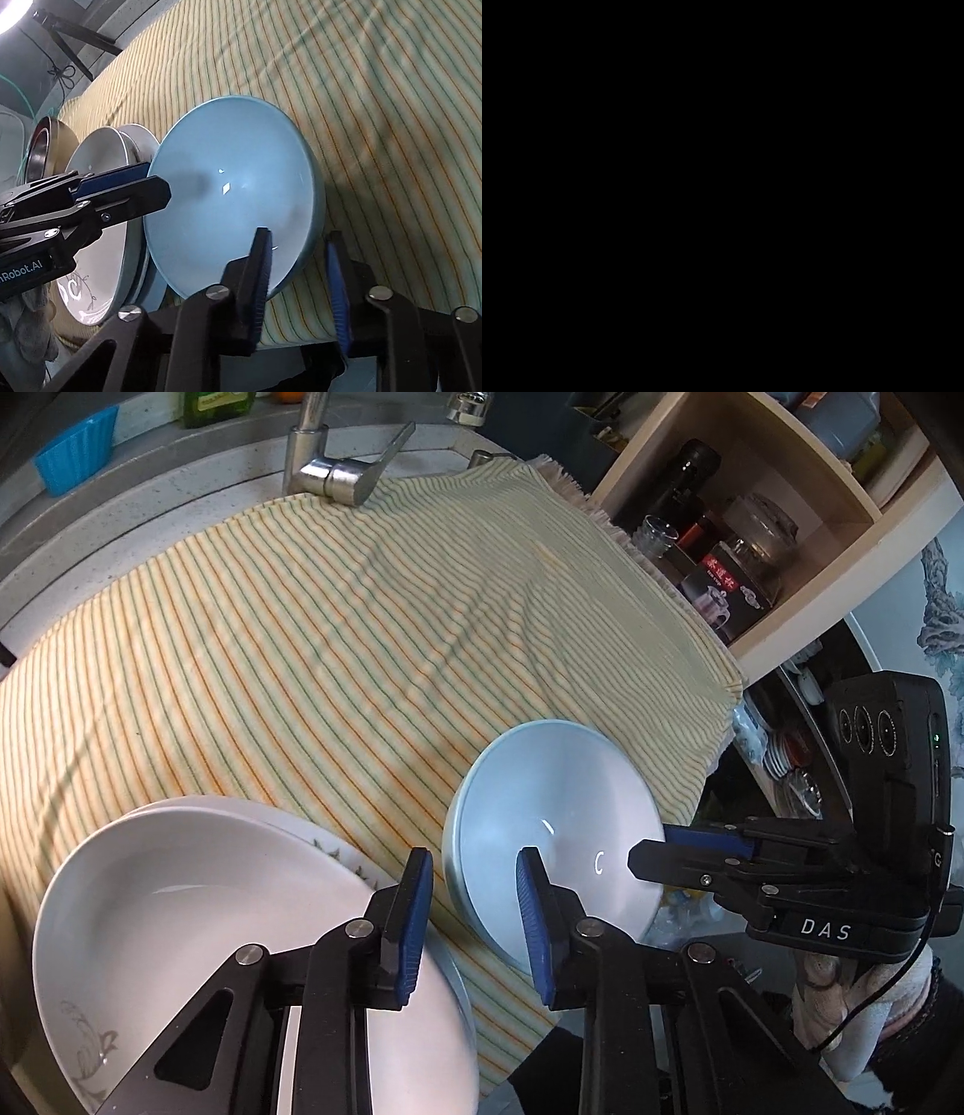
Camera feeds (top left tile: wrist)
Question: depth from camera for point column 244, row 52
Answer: 0.233m

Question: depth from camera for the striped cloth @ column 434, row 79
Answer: 0.140m

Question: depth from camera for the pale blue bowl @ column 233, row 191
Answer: 0.170m

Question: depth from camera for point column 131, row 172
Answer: 0.178m

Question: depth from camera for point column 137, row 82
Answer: 0.326m

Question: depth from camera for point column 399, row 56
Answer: 0.155m

